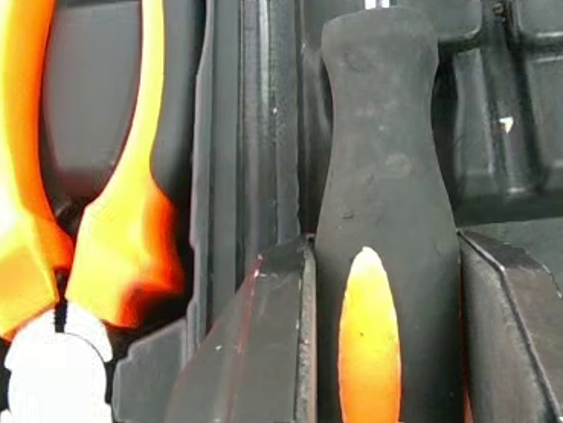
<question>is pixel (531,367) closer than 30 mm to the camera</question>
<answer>No.</answer>
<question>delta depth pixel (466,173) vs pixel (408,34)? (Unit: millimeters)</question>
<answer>21 mm.</answer>
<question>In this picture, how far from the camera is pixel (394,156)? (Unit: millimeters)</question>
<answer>84 mm.</answer>
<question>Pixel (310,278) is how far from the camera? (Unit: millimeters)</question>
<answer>78 mm.</answer>
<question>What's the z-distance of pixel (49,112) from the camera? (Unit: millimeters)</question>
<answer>135 mm.</answer>
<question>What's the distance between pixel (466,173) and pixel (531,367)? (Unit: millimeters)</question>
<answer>58 mm.</answer>
